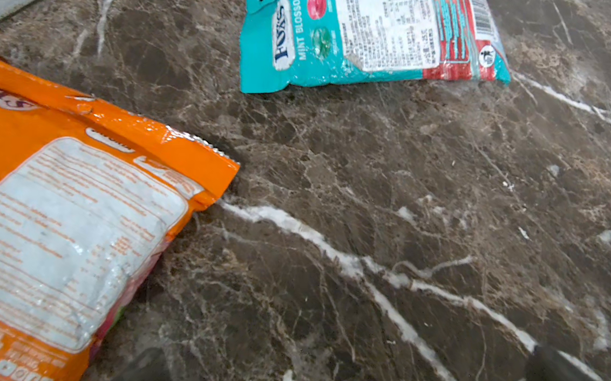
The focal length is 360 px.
Determine the distance from the surface at column 209, row 355 to the surface at column 398, row 48.
1: 100 mm 2: 174 mm
2
What distance is the orange snack packet @ column 2, row 234 from the camera at?
1: 83 mm 2: 139 mm 3: 232 mm
2
Camera-to-teal packet @ column 366, row 11 range?
1: 207 mm 2: 922 mm 3: 437 mm
1
Please give distance of the surface at column 455, row 108 from the orange snack packet @ column 2, row 234.
1: 222 mm 2: 358 mm
1
Quick one: depth of the surface at column 398, row 48?
1: 92 mm 2: 203 mm
2
How far apart, point to point, are the teal packet @ column 366, row 11 and the surface at column 576, row 111?
1: 329 mm 2: 160 mm
2
what is distance between the surface at column 382, row 252 and the surface at column 276, row 123
1: 430 mm 2: 252 mm 3: 148 mm 4: 87 mm
4
What's the camera's distance to the surface at column 276, row 123?
1: 715 mm 2: 202 mm 3: 380 mm 4: 1348 mm
2
